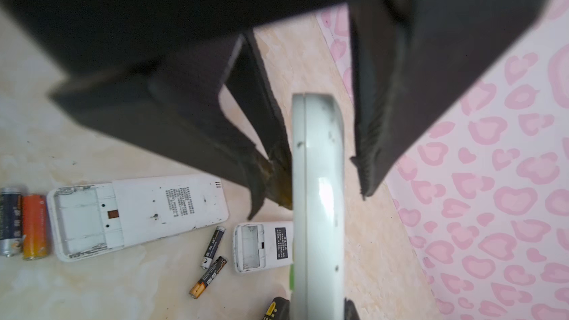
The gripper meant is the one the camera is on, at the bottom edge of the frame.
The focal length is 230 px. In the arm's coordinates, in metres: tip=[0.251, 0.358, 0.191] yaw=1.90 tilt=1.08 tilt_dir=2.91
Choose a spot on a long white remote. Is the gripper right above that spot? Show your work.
Long white remote: pixel (135, 215)
Going straight down, the gripper lands at: (176, 298)
Gap right in the picture ≈ -0.050 m
Gap up in the picture ≈ 0.062 m
Picture right, in the arm's axes = (cos(yaw), sin(yaw)) = (cos(1.90), sin(1.90)) = (-0.323, 0.946)
Picture up, in the arm's axes = (-sin(yaw), cos(yaw)) = (-0.946, -0.323)
Move = gap right × picture right + gap up × picture up = -0.050 × (-0.323, 0.946) + 0.062 × (-0.946, -0.323) = (-0.043, -0.067) m
New position = tip + move = (0.251, 0.358) + (-0.043, -0.067) = (0.208, 0.291) m
Length of the move = √((-0.043)² + (-0.067)²) = 0.080 m
Lined up (within 0.02 m)? 0.080 ≥ 0.02, so no
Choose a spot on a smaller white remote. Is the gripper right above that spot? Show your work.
Smaller white remote: pixel (263, 245)
Going straight down, the gripper lands at: (176, 298)
Gap right in the picture ≈ 0.080 m
Gap up in the picture ≈ 0.053 m
Picture right, in the arm's axes = (cos(yaw), sin(yaw)) = (cos(1.90), sin(1.90)) = (-0.323, 0.946)
Picture up, in the arm's axes = (-sin(yaw), cos(yaw)) = (-0.946, -0.323)
Move = gap right × picture right + gap up × picture up = 0.080 × (-0.323, 0.946) + 0.053 × (-0.946, -0.323) = (-0.076, 0.059) m
New position = tip + move = (0.251, 0.358) + (-0.076, 0.059) = (0.175, 0.417) m
Length of the move = √((-0.076)² + 0.059²) = 0.096 m
Lined up (within 0.02 m)? 0.096 ≥ 0.02, so no
